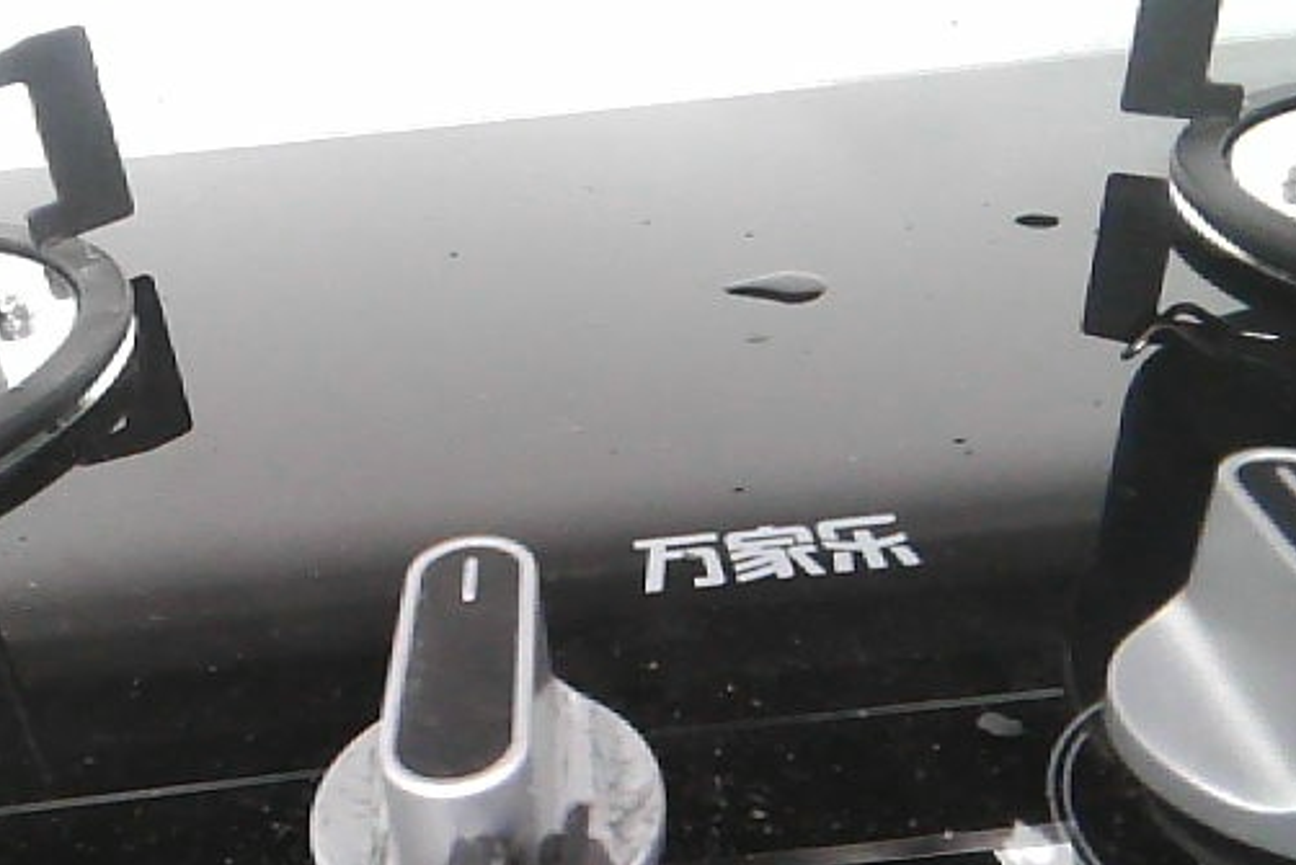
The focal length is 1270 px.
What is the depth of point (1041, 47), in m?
0.501
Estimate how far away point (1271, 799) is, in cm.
14.8
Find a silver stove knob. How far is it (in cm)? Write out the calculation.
Pixel: (1230, 690)
Endpoints: (1228, 458), (1228, 837)
Size in pixels = 837 - 458 = 379 px
True size: about 4.7 cm
Distance from the camera = focal length * true size / size in pixels = 1270 * 4.7 / 379 = 15.7 cm
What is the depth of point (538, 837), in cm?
12.5
